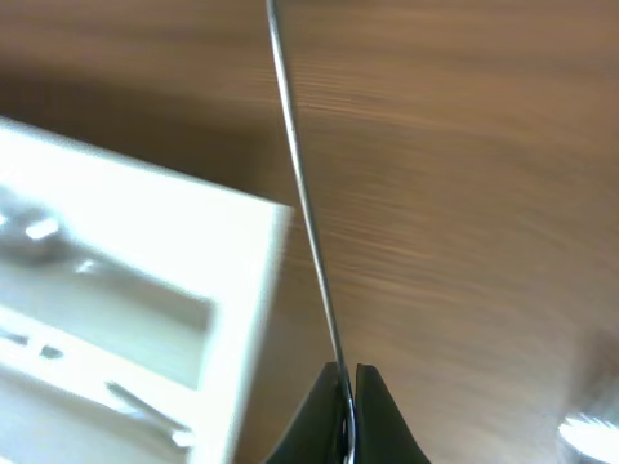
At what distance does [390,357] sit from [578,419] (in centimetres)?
10.5

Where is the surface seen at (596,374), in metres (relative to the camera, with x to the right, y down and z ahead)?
(0.151, 0.075, 0.206)

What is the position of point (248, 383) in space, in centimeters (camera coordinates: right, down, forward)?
(-4.0, 10.0, 28.1)

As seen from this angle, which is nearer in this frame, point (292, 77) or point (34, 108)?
point (292, 77)

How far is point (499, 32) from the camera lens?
209 millimetres

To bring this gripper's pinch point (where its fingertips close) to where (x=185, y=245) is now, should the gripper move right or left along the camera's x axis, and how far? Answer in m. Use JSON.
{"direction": "left", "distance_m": 0.089}

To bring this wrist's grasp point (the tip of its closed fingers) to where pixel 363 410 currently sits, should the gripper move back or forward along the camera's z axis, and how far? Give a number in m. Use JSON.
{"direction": "back", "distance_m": 0.026}

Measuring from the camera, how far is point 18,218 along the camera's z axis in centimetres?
33.2

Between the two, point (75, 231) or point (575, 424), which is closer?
point (575, 424)

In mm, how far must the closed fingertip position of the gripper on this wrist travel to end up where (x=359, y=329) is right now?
159

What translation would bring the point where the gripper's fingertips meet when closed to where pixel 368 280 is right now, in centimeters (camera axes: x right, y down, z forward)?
(2.7, -0.6, 15.1)

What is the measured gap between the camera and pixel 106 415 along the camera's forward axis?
0.323 m

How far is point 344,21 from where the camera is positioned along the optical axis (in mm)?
238

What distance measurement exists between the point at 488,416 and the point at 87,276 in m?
0.284

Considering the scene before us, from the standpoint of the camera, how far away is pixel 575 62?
0.198 m

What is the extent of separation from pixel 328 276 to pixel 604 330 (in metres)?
0.152

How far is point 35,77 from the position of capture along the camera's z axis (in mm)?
322

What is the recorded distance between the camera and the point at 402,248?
23.7cm

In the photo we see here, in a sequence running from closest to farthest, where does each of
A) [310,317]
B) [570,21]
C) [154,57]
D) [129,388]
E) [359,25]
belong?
[570,21]
[359,25]
[310,317]
[154,57]
[129,388]

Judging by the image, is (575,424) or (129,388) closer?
(575,424)

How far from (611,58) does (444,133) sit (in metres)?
0.087

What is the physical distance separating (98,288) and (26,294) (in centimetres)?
6.6

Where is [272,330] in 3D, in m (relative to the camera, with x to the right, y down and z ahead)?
(-0.023, 0.063, 0.272)

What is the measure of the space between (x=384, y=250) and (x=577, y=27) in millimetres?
151

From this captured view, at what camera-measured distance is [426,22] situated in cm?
22.2

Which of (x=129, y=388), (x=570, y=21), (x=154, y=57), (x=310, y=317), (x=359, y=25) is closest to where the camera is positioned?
(x=570, y=21)

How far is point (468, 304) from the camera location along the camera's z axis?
227 mm
